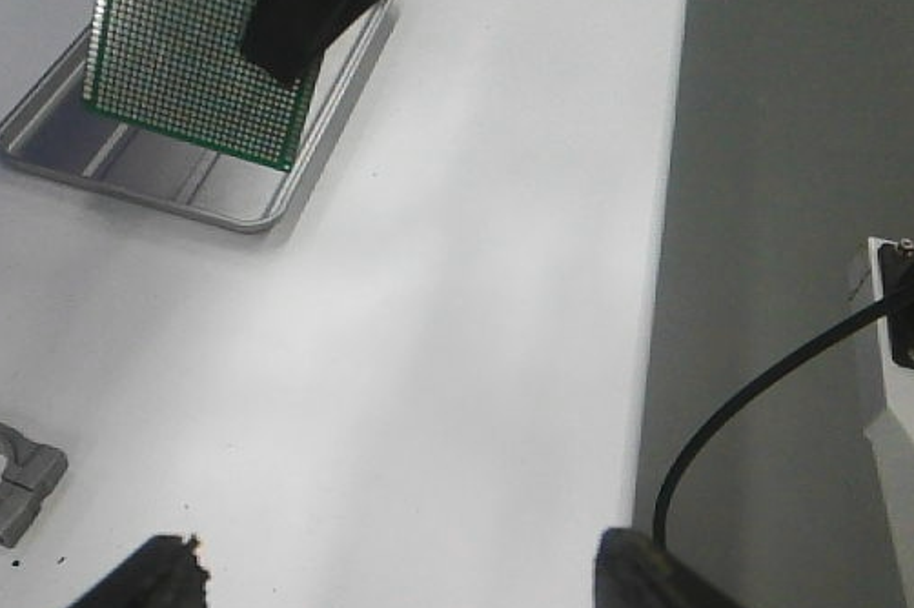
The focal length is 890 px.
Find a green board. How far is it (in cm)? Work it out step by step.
Pixel: (168, 71)
Endpoints: (91, 35), (312, 90)
Size in the image = √((312 - 91)² + (90 - 35)²) = 228 px
True size ≈ 8.0 cm
Depth = focal length × true size / size in the image = 890 × 8.0 / 228 = 31.2 cm
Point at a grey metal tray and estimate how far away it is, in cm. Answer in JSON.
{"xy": [55, 139], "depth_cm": 44.4}
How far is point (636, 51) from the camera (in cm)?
55.6
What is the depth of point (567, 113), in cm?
51.1
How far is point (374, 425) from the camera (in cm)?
36.7
